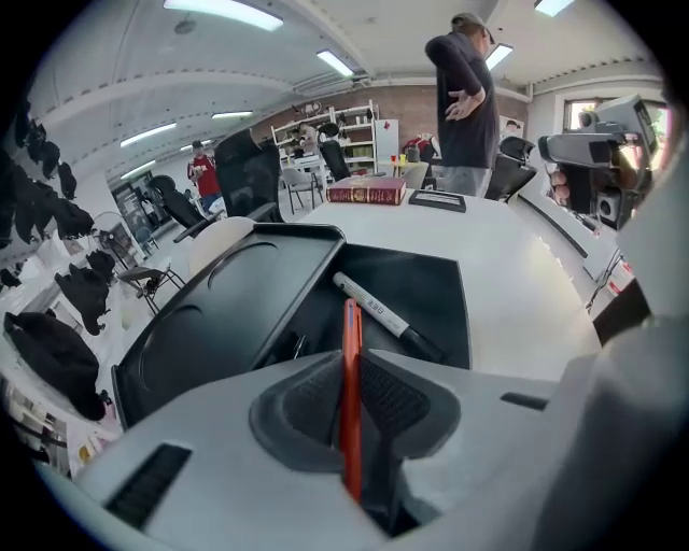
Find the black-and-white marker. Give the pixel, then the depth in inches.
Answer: (379, 313), 5.9 inches
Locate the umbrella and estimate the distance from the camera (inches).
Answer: No umbrella in view, so I can't say.
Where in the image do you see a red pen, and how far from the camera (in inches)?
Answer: (350, 356), 4.3 inches
